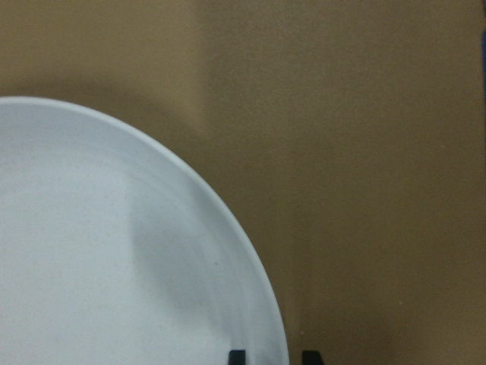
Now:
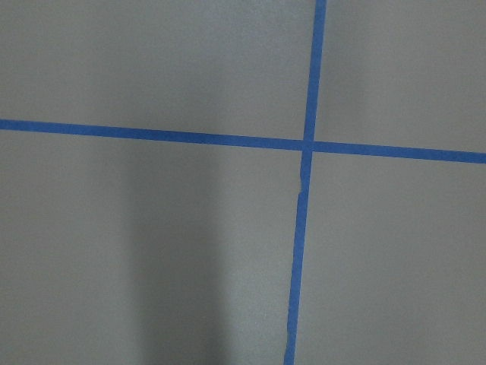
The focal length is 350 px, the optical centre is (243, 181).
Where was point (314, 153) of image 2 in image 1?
out of view
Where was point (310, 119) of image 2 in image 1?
out of view
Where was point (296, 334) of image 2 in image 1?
out of view
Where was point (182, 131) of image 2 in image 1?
out of view
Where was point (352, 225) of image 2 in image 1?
out of view
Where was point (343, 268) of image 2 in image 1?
out of view
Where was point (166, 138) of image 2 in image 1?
out of view
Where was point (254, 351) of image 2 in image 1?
out of view
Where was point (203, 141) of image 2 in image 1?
out of view
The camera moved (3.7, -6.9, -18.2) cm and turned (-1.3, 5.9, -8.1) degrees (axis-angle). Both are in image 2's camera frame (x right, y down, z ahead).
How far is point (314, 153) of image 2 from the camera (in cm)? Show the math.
In image 1: out of view, so can't triangulate
Depth by eye ~ 34.1 cm
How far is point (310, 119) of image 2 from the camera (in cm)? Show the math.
In image 1: out of view, so can't triangulate
Depth by eye ~ 33.8 cm
